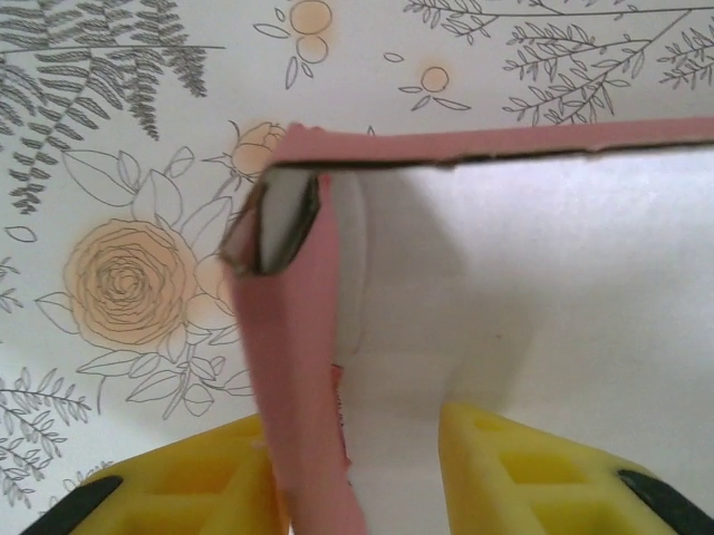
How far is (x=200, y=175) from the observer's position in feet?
0.44

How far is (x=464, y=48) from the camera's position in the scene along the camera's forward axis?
0.445 feet

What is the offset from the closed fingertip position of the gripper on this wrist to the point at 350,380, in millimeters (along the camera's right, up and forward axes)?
(-5, 2, 30)

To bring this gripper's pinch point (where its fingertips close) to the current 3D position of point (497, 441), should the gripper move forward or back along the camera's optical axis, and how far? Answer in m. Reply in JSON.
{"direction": "back", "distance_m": 0.021}

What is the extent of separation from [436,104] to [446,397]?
8.9 cm

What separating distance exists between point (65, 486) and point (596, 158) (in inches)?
7.25

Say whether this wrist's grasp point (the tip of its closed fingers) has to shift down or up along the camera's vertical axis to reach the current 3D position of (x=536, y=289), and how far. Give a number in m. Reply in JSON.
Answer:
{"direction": "up", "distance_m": 0.029}

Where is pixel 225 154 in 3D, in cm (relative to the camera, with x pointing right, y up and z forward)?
(-4.2, 3.5, 13.4)

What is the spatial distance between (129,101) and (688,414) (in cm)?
19.1

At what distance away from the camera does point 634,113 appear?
0.451 feet

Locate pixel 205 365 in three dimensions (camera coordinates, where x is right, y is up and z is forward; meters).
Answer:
(-0.048, -0.030, 0.134)

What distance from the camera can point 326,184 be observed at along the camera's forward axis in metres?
0.12

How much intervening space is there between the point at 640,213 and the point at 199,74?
135mm

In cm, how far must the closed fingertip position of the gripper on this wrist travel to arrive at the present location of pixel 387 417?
3.3

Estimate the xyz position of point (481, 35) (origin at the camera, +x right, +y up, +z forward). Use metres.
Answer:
(0.038, 0.074, 0.136)

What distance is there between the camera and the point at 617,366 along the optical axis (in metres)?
0.12

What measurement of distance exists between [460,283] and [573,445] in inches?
2.17

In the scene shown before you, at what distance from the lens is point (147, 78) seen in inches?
5.22

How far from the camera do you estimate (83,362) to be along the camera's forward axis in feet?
0.43

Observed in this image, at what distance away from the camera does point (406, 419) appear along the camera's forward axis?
12.6 centimetres

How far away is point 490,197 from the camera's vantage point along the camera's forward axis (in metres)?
0.12
